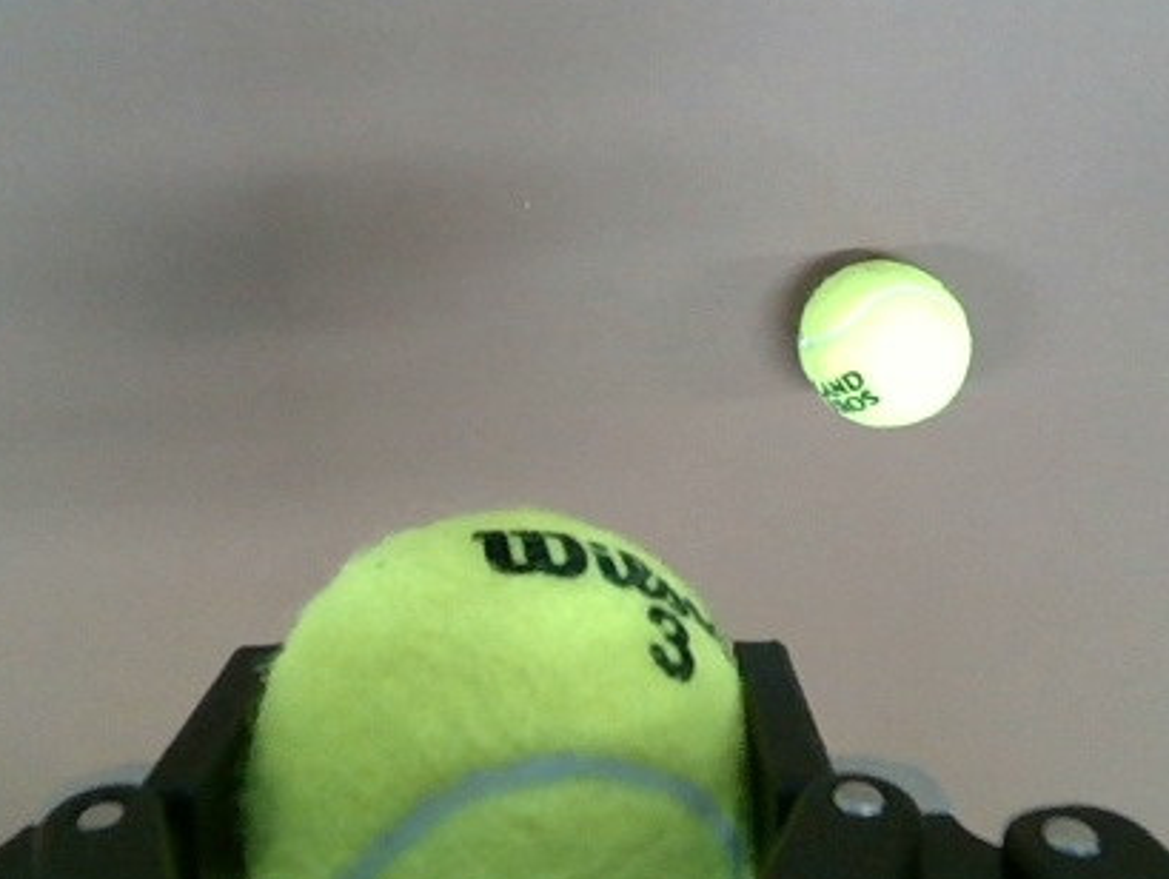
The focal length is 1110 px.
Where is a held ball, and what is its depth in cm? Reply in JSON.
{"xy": [497, 734], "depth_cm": 11.1}
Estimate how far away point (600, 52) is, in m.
0.434
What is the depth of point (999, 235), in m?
0.463
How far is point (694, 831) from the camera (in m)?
0.115
